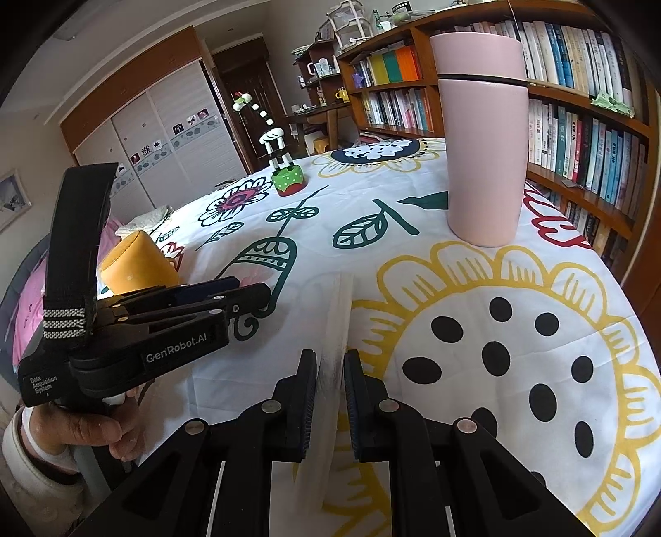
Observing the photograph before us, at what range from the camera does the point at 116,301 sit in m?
0.131

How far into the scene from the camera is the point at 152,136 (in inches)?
89.50

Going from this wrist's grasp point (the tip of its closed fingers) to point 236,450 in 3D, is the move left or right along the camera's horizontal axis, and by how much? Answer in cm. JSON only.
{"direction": "left", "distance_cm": 2.7}

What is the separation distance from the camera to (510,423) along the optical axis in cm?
8.9

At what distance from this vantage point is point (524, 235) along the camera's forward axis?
16.7 cm

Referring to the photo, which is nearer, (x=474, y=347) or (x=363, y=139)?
(x=474, y=347)

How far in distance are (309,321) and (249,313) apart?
53 millimetres

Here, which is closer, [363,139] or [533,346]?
[533,346]

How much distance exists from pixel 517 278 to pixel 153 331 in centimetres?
21.8

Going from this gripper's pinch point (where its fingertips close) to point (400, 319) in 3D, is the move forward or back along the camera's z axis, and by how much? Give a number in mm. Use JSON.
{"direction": "forward", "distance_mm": 21}

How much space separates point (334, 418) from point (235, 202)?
38.8cm

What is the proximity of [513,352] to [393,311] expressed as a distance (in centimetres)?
7.9

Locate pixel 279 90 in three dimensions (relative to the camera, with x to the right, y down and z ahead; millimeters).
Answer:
(-1023, -3880, 3708)

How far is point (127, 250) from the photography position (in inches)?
7.02

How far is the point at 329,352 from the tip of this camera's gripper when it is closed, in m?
0.007

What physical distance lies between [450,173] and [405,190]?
0.100 m

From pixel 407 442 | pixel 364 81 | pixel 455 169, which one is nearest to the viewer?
pixel 407 442

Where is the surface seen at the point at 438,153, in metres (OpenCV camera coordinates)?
(0.165, -0.215, 0.330)

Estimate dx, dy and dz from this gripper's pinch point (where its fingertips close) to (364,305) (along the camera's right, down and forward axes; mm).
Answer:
(20, -27, 37)

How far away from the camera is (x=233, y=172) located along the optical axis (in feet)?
9.892

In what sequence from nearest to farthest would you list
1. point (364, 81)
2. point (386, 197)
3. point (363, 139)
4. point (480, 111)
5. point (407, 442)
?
point (407, 442)
point (480, 111)
point (386, 197)
point (364, 81)
point (363, 139)

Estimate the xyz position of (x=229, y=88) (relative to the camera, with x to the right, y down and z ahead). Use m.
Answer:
(-1.994, -3.940, 3.476)

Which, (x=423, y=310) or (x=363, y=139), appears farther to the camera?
(x=363, y=139)

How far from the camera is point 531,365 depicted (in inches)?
4.04

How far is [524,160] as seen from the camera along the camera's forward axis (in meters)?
0.118

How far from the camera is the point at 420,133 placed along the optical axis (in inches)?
36.28

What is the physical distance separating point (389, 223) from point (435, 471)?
0.204 metres
